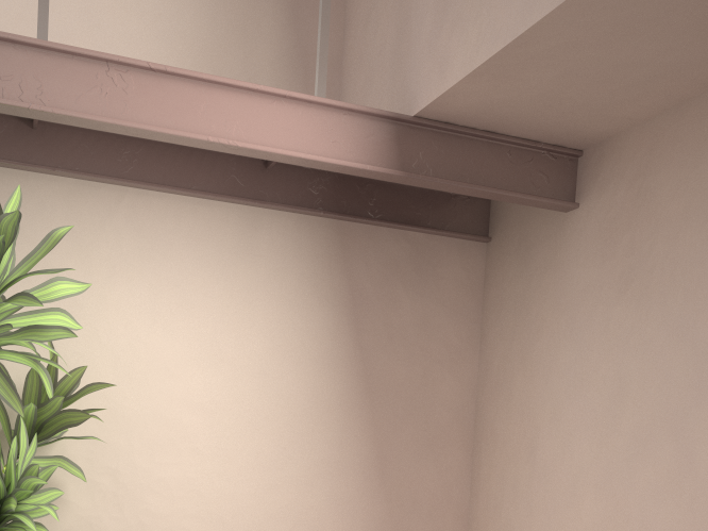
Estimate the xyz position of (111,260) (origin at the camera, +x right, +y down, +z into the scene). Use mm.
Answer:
(-922, -10, 3827)

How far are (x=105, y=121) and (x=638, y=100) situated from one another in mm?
1651

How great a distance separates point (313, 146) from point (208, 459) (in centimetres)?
129

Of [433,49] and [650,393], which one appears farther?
[433,49]

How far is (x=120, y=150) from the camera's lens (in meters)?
3.89

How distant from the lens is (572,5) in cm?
265

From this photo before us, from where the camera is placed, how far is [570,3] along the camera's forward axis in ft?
8.67

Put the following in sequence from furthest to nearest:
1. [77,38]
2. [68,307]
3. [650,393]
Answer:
[77,38]
[68,307]
[650,393]

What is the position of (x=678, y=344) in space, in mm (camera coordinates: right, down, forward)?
(1013, 237, 3009)

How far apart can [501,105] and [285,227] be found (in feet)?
3.62

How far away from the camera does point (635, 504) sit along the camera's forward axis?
121 inches

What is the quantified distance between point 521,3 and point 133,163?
1688 mm

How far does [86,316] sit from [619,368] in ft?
6.49

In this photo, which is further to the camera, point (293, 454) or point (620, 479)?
point (293, 454)

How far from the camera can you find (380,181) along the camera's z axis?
13.9ft

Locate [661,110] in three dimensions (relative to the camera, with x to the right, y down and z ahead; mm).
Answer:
(993, -484, 3288)

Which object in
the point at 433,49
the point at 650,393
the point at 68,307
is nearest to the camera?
the point at 650,393

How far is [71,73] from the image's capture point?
3.18 m

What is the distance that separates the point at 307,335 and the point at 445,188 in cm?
88

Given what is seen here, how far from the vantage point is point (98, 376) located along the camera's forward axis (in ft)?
12.3

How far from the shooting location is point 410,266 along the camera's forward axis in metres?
4.25

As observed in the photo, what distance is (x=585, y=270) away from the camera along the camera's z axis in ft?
11.8
